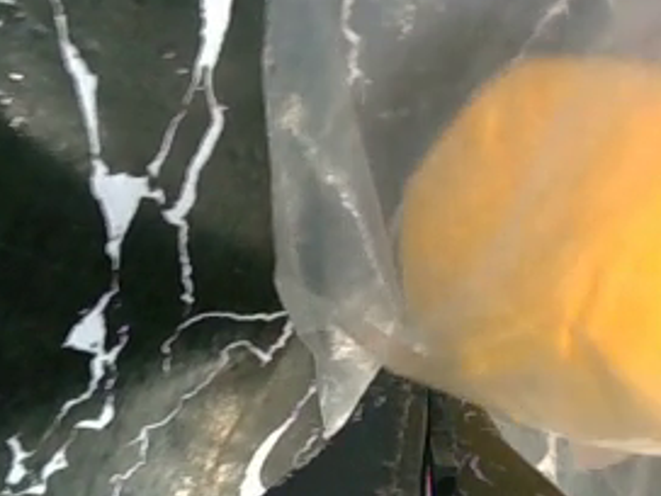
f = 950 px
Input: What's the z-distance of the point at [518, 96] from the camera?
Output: Roughly 163 millimetres.
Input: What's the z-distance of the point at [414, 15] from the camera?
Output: Roughly 158 millimetres.
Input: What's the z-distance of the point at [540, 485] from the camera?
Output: Roughly 93 millimetres.
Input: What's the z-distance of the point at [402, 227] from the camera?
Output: Roughly 162 millimetres.
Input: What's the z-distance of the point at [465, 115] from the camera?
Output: Roughly 164 millimetres.
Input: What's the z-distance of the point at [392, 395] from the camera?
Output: Roughly 126 millimetres.
